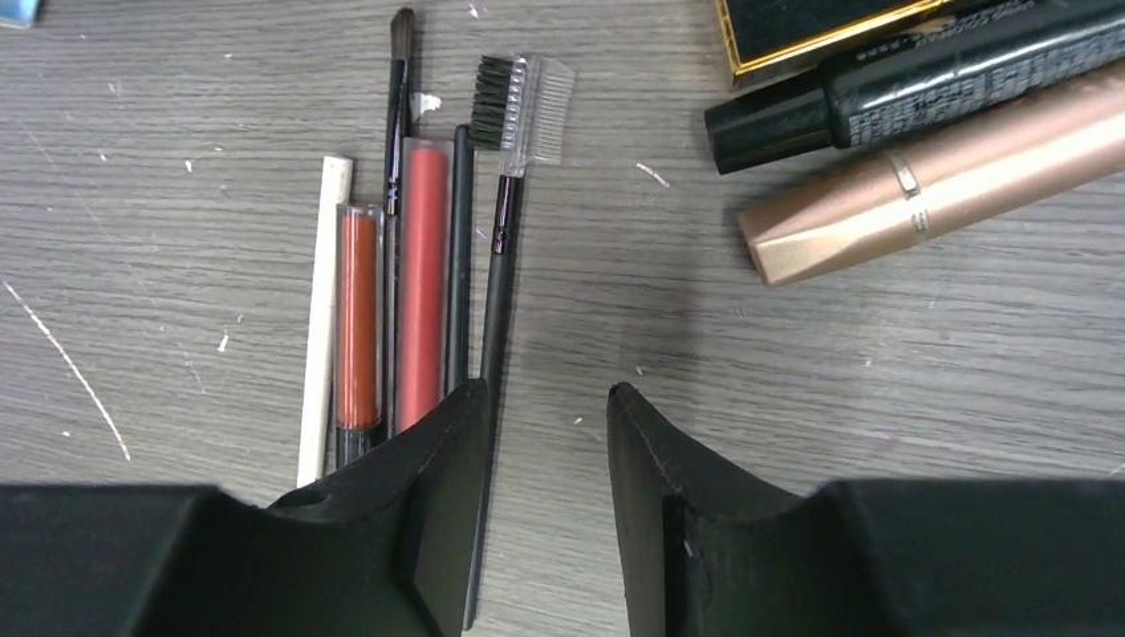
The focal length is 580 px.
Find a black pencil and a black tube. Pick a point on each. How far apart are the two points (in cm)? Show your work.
Black pencil: pixel (461, 252), depth ≈ 15.8 cm
Black tube: pixel (916, 86), depth ≈ 10.8 cm
Offset across the image ≈ 9.8 cm
Depth offset = 15.8 - 10.8 = 5.0 cm
Distance = √(offset across the image² + depth offset²) = √(9.8² + 5.0²) = 11.0 cm
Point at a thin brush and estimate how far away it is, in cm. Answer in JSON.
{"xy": [398, 80], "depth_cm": 15.1}
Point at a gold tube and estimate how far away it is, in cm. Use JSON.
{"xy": [929, 186], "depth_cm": 11.1}
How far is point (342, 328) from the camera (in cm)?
16.7
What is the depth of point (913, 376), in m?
0.138
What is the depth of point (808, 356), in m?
0.143
